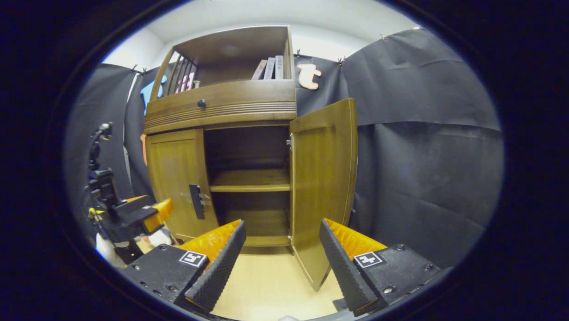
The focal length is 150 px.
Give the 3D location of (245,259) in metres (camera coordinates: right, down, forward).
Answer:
(-0.171, 0.490, 0.494)

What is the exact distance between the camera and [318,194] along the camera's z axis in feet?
0.863

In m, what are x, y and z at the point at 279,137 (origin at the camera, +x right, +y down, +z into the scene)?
(-0.026, -0.150, 0.823)

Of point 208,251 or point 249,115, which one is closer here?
point 208,251

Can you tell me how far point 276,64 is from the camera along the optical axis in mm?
584

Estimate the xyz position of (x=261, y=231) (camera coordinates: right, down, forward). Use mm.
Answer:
(-108, 377, 607)

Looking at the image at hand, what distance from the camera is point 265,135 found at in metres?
0.808

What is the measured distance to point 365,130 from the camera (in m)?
0.910

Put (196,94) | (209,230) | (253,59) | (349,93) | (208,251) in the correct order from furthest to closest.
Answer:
(349,93) > (253,59) > (209,230) > (196,94) > (208,251)

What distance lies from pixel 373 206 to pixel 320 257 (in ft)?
2.649

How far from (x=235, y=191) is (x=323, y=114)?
0.364 m

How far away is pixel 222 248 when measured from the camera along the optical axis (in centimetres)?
8.7

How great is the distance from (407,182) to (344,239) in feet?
2.405

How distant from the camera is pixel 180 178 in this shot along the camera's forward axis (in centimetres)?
41.4

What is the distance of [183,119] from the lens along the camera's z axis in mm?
377

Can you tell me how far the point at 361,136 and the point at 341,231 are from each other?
105.1 cm

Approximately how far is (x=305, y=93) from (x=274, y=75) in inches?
16.67

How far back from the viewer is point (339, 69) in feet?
3.319

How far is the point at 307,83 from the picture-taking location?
0.961 metres

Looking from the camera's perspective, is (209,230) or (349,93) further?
(349,93)

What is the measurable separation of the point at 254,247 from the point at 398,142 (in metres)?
0.957

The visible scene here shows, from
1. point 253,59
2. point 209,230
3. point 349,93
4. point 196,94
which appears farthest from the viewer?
point 349,93

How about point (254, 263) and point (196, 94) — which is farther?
point (254, 263)
